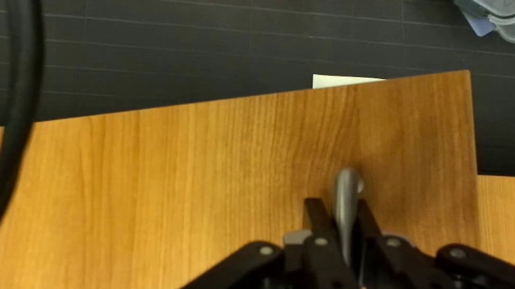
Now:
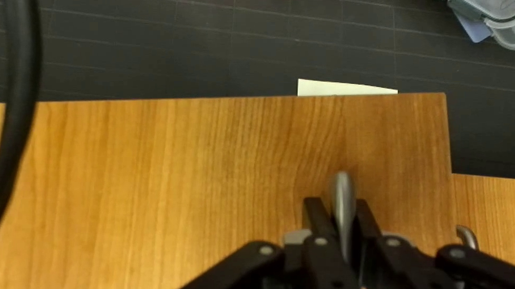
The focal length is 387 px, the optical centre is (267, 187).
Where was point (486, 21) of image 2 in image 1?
[489, 17]
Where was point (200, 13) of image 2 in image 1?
[219, 15]
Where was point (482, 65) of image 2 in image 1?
[487, 53]
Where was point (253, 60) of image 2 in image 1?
[270, 58]
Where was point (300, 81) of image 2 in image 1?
[315, 76]
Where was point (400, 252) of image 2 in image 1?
on the gripper
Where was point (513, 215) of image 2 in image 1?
[502, 208]
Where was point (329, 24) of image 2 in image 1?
[340, 20]
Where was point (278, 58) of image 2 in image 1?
[293, 54]
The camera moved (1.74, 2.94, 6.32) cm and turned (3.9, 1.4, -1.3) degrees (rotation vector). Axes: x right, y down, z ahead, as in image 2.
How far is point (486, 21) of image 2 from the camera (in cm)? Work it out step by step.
Same point in image 1: (489, 17)
Lens distortion: small
Without the rotation = (489, 17) rotated by (-3.9, -1.4, 1.3) degrees = (474, 54)
Disparity in y = 54 - 21 = 33 px
Pixels from centre = 54 - 187 = -133 px
Depth = (focal length * move down - pixels from centre * move ahead) / disparity = (387 * 2.94 - (-133) * 6.32) / 33 = (1137.78 - (-840.56)) / 33 = 1978.34 / 33 = 59.9 cm
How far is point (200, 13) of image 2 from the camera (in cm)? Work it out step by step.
Same point in image 1: (219, 15)
Lens distortion: small
Without the rotation = (219, 15) rotated by (-3.9, -1.4, 1.3) degrees = (214, 44)
Disparity in y = 44 - 13 = 31 px
Pixels from centre = 44 - 187 = -143 px
Depth = (focal length * move down - pixels from centre * move ahead) / disparity = (387 * 2.94 - (-143) * 6.32) / 31 = (1137.78 - (-903.76)) / 31 = 2041.54 / 31 = 65.9 cm
